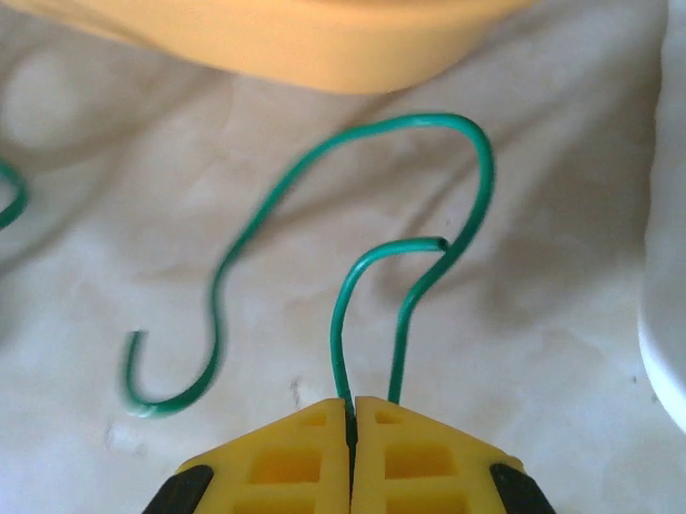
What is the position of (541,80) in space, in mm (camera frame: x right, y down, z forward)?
(52, -48, 110)

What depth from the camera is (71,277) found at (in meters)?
0.109

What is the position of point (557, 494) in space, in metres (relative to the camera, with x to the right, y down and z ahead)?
(0.060, 0.065, 0.116)

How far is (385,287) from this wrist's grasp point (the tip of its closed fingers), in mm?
35

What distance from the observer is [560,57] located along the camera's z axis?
0.360ft

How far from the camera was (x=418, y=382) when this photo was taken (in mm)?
113

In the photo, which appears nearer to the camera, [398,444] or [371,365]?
[398,444]

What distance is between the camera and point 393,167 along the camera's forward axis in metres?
0.110

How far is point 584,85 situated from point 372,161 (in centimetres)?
6.0

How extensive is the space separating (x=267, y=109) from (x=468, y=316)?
0.076 meters

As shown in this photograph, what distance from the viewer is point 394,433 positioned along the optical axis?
0.241 ft

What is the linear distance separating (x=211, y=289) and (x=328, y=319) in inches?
1.25

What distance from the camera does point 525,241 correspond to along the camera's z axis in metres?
0.112

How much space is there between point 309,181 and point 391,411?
60 mm

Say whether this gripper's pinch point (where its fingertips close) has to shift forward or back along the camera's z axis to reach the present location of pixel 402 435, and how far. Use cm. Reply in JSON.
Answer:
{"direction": "back", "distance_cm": 2.0}

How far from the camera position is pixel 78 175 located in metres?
0.108

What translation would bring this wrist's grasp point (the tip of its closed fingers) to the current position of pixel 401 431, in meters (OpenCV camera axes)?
(0.010, -0.005, -0.019)

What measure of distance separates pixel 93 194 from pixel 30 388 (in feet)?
0.178

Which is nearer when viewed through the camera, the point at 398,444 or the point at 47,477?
the point at 398,444

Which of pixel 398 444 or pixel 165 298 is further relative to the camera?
pixel 165 298

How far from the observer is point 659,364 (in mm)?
99

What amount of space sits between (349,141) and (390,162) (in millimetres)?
12

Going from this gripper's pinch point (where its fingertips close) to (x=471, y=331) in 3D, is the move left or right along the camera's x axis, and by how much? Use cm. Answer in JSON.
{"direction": "right", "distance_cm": 3.4}

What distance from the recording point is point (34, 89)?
0.107m

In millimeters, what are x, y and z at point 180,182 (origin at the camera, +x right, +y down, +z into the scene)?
(-42, -20, 109)
